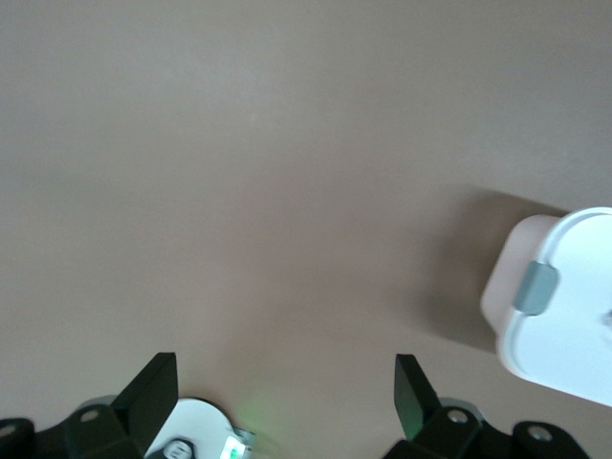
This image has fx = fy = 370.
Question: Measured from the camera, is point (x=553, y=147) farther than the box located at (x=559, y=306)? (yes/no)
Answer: yes

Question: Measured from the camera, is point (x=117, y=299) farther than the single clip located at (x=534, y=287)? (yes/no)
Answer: yes

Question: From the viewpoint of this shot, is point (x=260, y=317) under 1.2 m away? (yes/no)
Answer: yes

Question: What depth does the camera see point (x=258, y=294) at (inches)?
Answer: 25.5

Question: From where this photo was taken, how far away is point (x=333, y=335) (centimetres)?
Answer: 65.8

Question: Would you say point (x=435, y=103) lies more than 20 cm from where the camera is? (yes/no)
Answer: yes

